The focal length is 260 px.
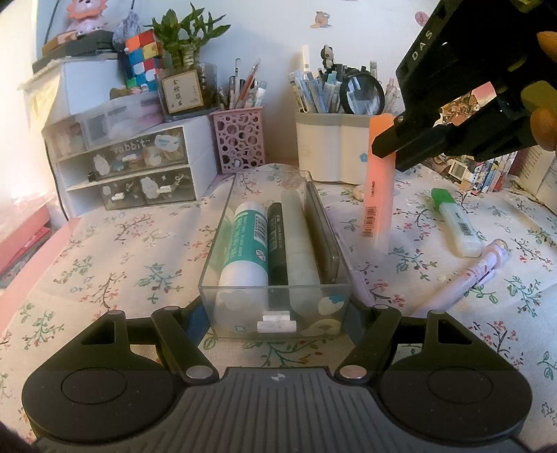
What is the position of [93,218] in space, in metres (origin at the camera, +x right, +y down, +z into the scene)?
(-0.254, -0.022, 0.293)

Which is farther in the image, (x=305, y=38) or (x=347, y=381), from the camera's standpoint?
(x=305, y=38)

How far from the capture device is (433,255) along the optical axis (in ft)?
0.614

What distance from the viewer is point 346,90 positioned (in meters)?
0.255

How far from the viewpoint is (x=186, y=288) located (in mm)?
181

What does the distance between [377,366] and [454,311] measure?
0.118 m

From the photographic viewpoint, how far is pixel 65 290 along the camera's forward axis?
179 millimetres

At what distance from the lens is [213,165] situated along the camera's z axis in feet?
1.209

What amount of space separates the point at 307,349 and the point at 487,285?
0.483 ft

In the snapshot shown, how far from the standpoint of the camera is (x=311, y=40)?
0.324m

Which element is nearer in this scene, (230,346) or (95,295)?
(230,346)

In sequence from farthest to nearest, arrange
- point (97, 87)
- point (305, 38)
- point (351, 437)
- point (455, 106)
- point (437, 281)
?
1. point (305, 38)
2. point (455, 106)
3. point (97, 87)
4. point (437, 281)
5. point (351, 437)

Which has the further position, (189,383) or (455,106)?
(455,106)

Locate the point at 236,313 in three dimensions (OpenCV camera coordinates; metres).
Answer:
(-0.019, 0.037, 0.117)

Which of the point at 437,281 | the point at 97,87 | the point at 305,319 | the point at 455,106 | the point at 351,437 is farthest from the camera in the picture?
the point at 455,106

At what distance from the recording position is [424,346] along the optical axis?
0.063 meters

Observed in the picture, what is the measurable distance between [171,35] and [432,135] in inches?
13.51

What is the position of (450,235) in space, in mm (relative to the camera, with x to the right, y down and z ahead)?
(163, 1, 207)

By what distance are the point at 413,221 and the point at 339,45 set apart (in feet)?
1.005

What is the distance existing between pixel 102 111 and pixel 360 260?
0.310 m

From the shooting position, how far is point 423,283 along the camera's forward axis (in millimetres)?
163

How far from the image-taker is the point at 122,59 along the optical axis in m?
0.266

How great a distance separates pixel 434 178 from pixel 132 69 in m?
0.463
